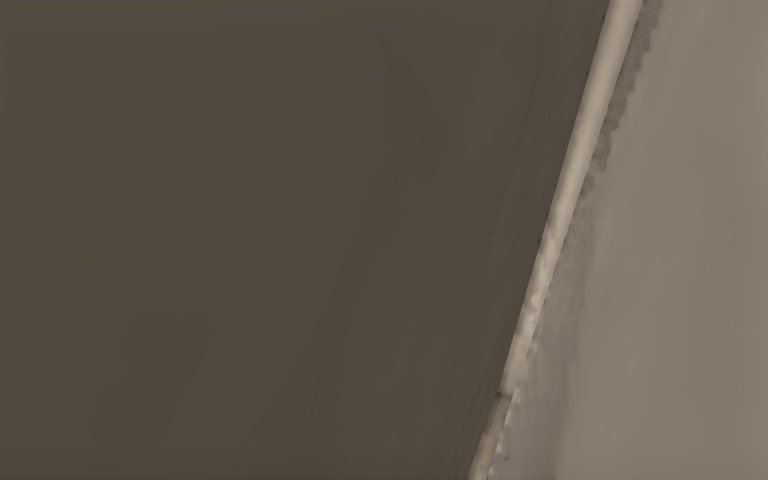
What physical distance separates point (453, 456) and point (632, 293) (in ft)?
3.216

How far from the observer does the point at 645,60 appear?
0.291m

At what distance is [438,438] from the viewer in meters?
0.575

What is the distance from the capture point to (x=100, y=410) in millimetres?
81

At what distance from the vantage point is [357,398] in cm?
21.8

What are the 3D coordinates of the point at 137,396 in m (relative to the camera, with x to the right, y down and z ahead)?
(-0.061, 0.039, 0.088)

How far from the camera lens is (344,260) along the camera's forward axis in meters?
0.158

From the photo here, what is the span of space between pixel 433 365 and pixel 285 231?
1.022 feet

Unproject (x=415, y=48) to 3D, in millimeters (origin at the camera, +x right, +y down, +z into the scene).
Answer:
(14, -86, 160)

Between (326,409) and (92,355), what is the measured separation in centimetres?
12.9

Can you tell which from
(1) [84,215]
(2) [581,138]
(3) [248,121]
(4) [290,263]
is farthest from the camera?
(2) [581,138]

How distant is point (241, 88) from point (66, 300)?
0.060 meters

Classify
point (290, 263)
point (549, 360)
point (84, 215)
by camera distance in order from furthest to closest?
point (549, 360), point (290, 263), point (84, 215)

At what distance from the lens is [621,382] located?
0.252 feet

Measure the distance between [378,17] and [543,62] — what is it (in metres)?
0.407

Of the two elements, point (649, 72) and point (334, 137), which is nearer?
point (334, 137)

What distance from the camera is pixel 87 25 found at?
0.061 meters

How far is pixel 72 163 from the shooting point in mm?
64

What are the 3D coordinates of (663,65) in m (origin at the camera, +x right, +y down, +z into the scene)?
(0.136, -0.085, 0.172)

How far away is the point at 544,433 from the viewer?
0.176m

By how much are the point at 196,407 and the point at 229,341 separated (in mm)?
21

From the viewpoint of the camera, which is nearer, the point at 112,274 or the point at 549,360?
the point at 112,274

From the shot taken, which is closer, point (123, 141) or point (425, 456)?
point (123, 141)
